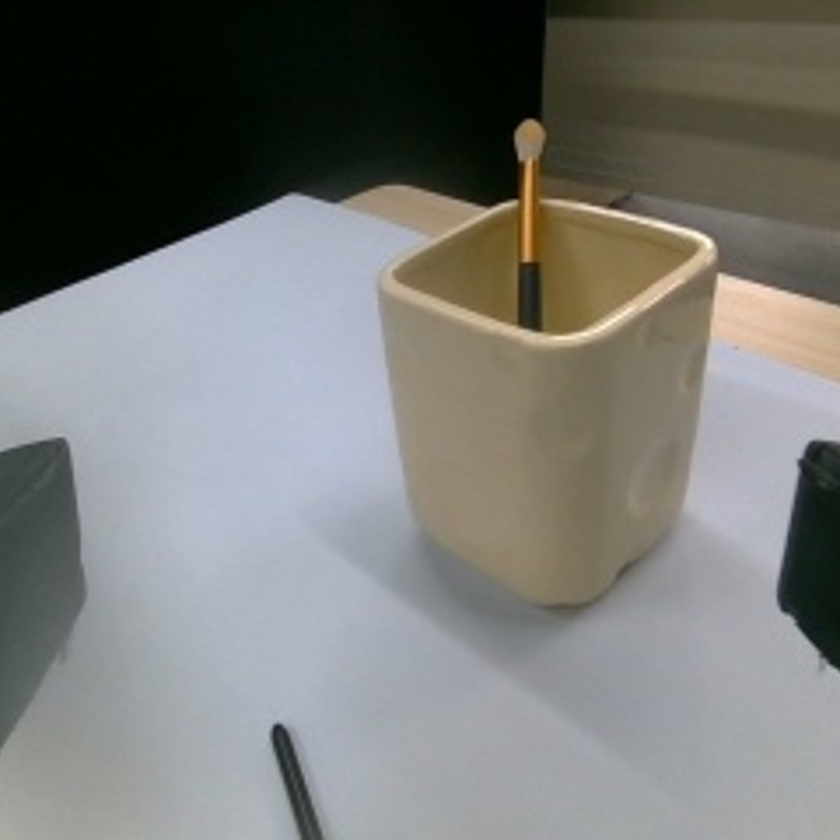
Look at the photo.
Looking at the picture, what's the actual width of the cream square cup? [centimeters] Format: JSON
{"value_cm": 9.7}
Find the distance between the cream square cup at (544, 418) and the orange-handled brush at (526, 215). [centimeters] Format: JSON
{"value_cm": 9.0}
